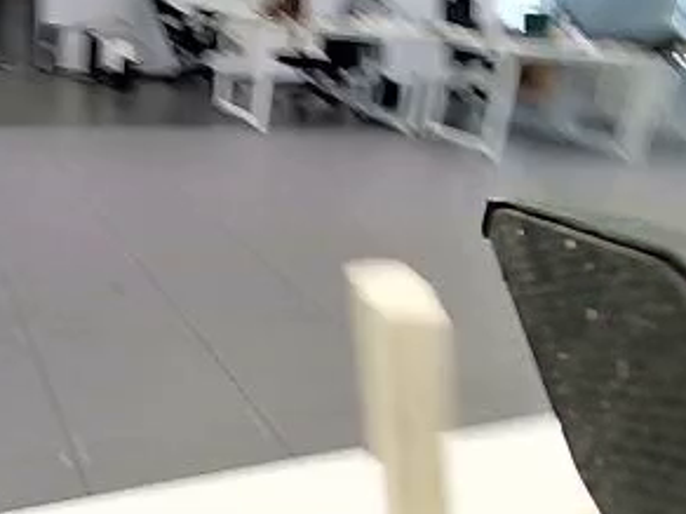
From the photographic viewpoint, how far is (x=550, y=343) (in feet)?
0.302

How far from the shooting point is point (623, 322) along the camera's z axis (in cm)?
7.9

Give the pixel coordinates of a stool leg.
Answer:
(398, 508)

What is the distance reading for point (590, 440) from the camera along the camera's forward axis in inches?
3.39

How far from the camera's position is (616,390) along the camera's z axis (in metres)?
0.080

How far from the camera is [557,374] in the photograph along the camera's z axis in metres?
0.092
